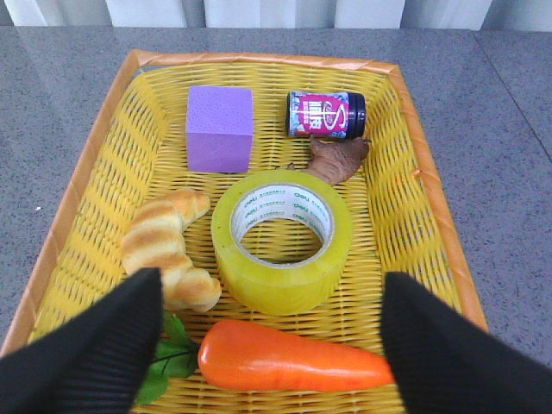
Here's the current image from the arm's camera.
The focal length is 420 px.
**Is the small dark jar small enough across to fit a 8 centimetres opening? Write 1 for yes and 0 for no.**
1

**Is the purple block small enough across to fit a 9 centimetres opening? Write 1 for yes and 0 for no.**
1

**which one closer to camera, the croissant or the carrot?**
The carrot

**Next: overall length of the small dark jar. (Unit: cm)**
Roughly 8 centimetres

**distance the yellow tape roll seen at x=282, y=239 and the yellow basket seen at x=87, y=165
(Unit: cm)**
Roughly 18 centimetres

